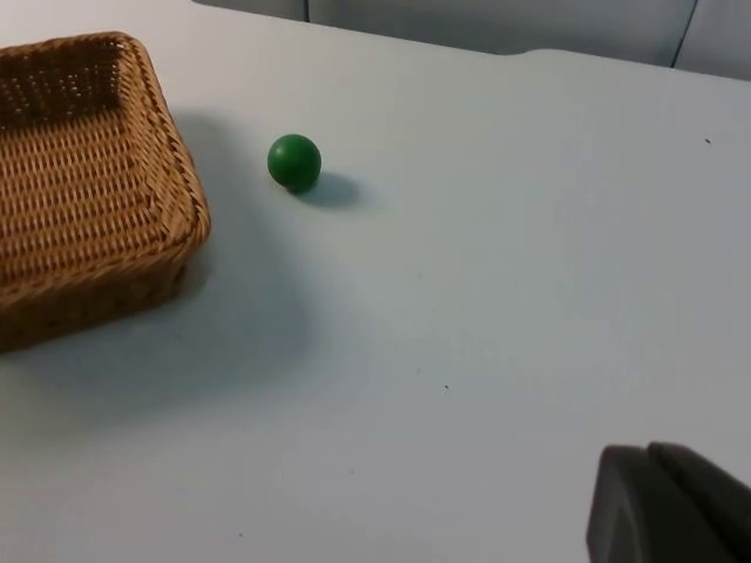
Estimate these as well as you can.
Measured across, the ball seen at <293, 153> comes to 44 mm.
Along the camera's viewing axis, the basket seen at <106, 214> is 550 mm out.
